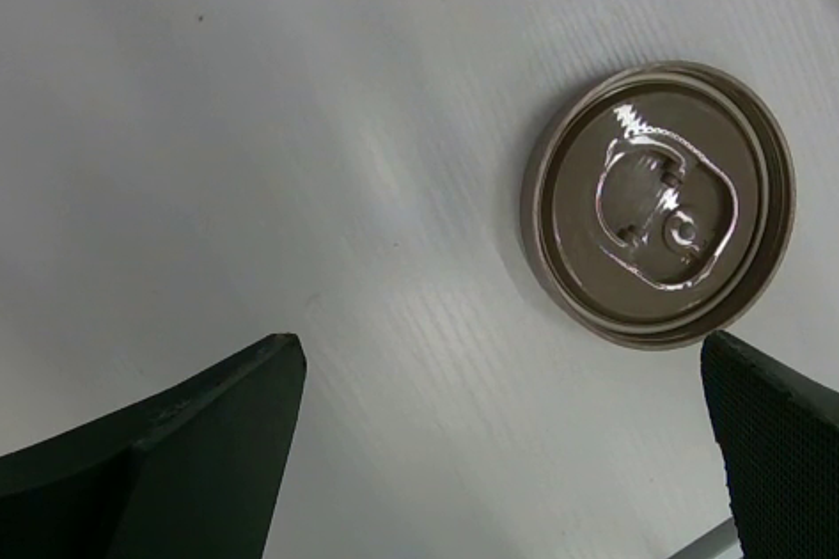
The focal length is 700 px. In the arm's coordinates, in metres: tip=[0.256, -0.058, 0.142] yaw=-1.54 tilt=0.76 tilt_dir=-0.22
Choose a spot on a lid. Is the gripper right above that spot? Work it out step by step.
Lid: at (657, 197)
Spot straight below the gripper: (423, 267)
Gap right in the picture ≈ 0.098 m
Gap up in the picture ≈ 0.026 m
Picture right, in the arm's axes = (cos(yaw), sin(yaw)) = (cos(-1.54), sin(-1.54)) = (0.031, -1.000)
Picture up, in the arm's axes = (-sin(yaw), cos(yaw)) = (1.000, 0.031)
Move = gap right × picture right + gap up × picture up = 0.098 × (0.031, -1.000) + 0.026 × (1.000, 0.031) = (0.029, -0.097) m
Target = tip + move = (0.256, -0.058) + (0.029, -0.097) = (0.285, -0.155) m
Length of the move = √(0.029² + (-0.097)²) = 0.101 m
Lined up (within 0.02 m)? 0.101 ≥ 0.02, so no
